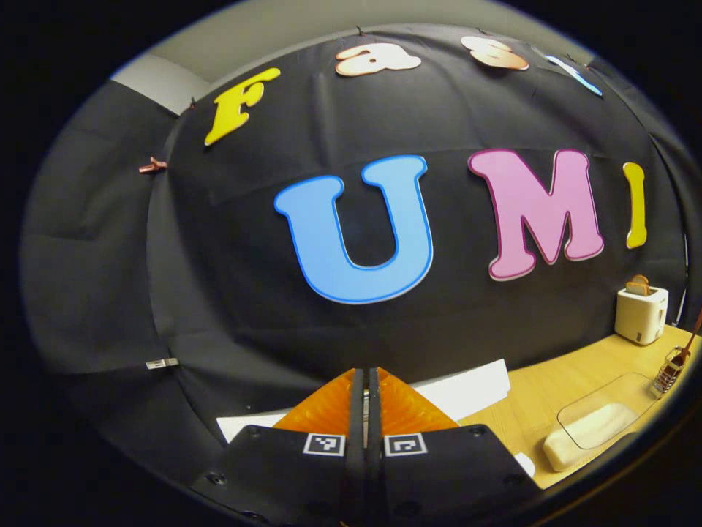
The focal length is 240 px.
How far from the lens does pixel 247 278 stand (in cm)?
55.4

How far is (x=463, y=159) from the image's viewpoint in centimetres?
39.0

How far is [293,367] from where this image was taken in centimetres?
56.9

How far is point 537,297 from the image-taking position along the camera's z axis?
1.339ft

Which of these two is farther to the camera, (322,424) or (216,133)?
(216,133)

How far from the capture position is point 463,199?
1.335 ft

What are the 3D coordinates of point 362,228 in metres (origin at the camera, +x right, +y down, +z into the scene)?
(0.022, -0.079, 0.462)

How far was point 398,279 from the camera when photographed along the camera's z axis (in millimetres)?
454

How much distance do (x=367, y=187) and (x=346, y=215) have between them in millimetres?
78

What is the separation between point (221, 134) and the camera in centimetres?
54.1

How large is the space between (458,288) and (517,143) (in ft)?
1.290

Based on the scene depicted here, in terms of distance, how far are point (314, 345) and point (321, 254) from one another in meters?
0.254

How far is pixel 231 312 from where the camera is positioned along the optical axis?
22.97 inches

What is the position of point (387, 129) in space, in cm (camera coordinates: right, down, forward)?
(7.3, -32.6, 41.9)

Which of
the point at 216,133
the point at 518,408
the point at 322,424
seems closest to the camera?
the point at 322,424

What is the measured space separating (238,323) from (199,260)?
241 millimetres

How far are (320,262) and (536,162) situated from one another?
1.775 feet

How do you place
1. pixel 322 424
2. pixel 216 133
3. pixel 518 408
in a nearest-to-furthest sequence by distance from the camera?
1. pixel 322 424
2. pixel 518 408
3. pixel 216 133

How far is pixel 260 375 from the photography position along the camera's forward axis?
22.68 inches

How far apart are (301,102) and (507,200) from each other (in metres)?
0.560

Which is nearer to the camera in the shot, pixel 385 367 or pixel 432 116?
pixel 432 116

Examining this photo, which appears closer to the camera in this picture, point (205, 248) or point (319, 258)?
point (319, 258)

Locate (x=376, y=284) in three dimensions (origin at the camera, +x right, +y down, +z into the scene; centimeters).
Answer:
(5.2, 4.8, 46.5)
